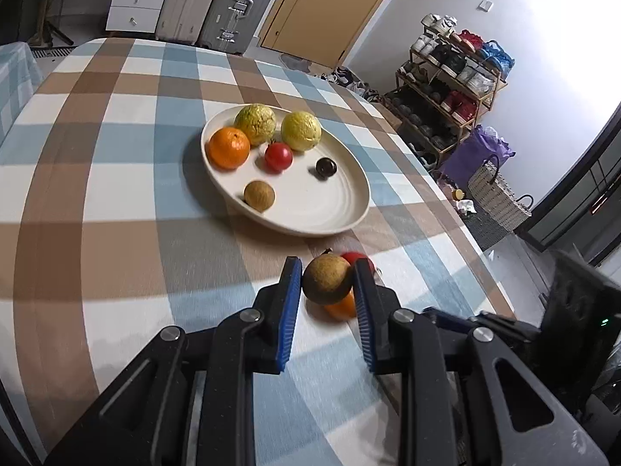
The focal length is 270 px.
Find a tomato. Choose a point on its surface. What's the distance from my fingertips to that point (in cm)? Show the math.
Where the fingertips would meet: at (326, 265), depth: about 13.1 cm
Tomato: at (278, 156), depth: about 27.7 cm
Ahead = object depth - fingertip depth = 27.7 - 13.1 = 14.6 cm
Right of the fingertips: about -5.2 cm
Down from the fingertips: about -7.7 cm
Total distance = sqrt(ahead^2 + right^2 + down^2) = sqrt(14.6^2 + (-5.2)^2 + (-7.7)^2) = 17.3 cm
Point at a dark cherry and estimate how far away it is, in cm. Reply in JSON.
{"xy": [325, 166], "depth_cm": 31.9}
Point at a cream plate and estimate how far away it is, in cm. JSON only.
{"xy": [333, 210], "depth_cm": 29.7}
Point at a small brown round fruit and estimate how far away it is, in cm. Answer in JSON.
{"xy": [327, 279], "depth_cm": 11.5}
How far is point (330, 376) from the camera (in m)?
0.17
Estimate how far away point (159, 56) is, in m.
0.34
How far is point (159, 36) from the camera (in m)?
1.24
